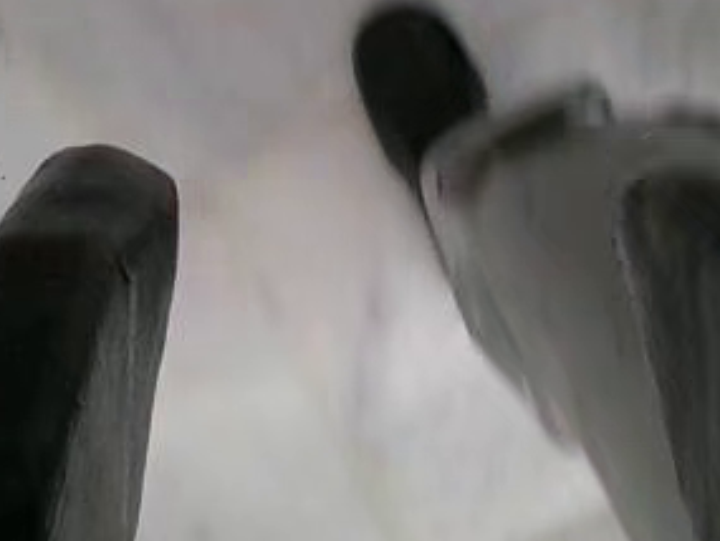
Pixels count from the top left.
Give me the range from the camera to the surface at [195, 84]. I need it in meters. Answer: ~0.618 m
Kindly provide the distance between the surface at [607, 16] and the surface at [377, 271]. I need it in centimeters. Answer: ~21.2 cm
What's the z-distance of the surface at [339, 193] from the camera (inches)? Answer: ~25.1 in
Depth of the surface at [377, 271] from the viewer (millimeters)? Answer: ~653 mm
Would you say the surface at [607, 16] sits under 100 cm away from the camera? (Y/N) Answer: Y
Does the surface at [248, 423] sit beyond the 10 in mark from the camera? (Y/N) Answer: Y
